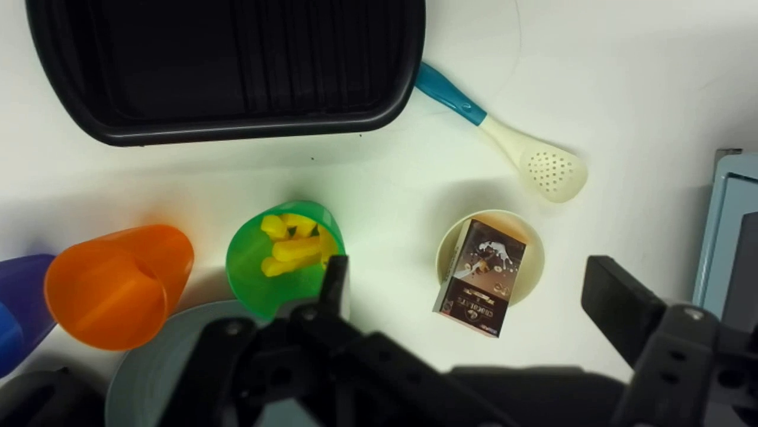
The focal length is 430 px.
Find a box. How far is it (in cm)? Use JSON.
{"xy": [485, 275], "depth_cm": 30.7}
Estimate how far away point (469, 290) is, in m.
0.302
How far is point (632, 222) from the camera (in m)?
0.354
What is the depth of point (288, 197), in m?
0.343
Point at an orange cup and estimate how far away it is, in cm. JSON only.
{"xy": [118, 287], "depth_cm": 34.0}
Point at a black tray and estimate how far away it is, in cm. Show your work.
Location: (236, 133)
Endpoints: (45, 73), (417, 73)
Apparent size = 417 - 45 = 372 px
Physical size ≈ 25.8 cm
Distance from the camera = focal length * physical size / apparent size = 430 * 25.8 / 372 = 29.8 cm
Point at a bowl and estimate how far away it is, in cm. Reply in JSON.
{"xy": [533, 269], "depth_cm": 33.0}
